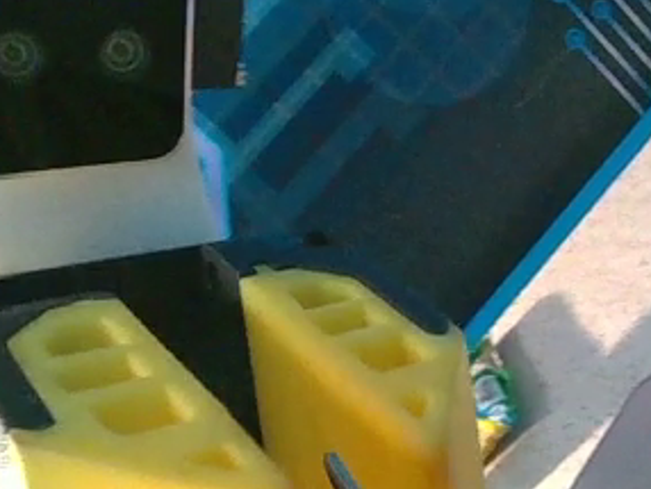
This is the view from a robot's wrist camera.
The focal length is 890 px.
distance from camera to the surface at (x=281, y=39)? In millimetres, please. 732
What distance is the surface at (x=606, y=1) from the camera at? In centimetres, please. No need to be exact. 78
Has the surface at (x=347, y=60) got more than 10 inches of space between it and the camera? yes
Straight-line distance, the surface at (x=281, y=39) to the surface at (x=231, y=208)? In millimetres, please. 142
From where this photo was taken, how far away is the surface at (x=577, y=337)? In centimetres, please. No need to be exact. 59
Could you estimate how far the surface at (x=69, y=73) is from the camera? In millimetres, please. 163
